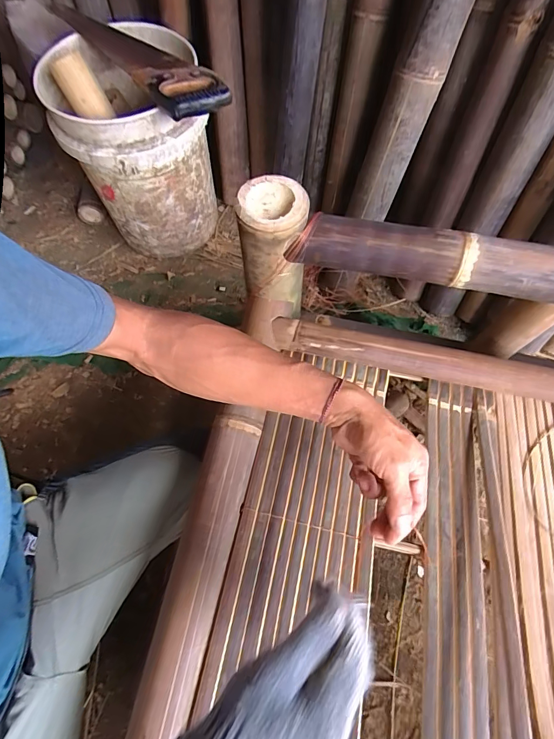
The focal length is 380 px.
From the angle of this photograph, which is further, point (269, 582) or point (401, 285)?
point (401, 285)

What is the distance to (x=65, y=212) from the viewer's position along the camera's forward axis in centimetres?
106.3

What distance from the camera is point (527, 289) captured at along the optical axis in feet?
1.398

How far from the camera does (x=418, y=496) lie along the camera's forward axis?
352 millimetres

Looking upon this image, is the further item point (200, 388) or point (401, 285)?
point (401, 285)

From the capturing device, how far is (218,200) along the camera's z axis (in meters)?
1.027

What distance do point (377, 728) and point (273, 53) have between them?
118.4 centimetres

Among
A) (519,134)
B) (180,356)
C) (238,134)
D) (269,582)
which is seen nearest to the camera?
(180,356)

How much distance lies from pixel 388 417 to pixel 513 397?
10.51 inches

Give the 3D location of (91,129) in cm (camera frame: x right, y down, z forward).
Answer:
(-32.1, -41.6, 66.2)

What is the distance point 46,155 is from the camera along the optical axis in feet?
3.686

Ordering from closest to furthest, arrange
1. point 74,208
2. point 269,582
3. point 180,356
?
1. point 180,356
2. point 269,582
3. point 74,208

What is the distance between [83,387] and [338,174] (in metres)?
0.710

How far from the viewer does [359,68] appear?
65.1cm

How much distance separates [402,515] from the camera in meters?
0.332

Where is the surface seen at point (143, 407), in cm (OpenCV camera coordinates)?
(-29.2, 8.2, 83.4)

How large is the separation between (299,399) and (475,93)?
24.86 inches

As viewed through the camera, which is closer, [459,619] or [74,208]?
[459,619]

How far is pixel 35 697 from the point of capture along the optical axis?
396mm

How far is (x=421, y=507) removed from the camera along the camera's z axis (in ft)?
1.148

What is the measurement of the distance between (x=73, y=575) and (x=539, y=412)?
2.024ft

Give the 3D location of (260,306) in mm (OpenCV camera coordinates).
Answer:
(-24, -92, 561)

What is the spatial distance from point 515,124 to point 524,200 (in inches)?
5.65
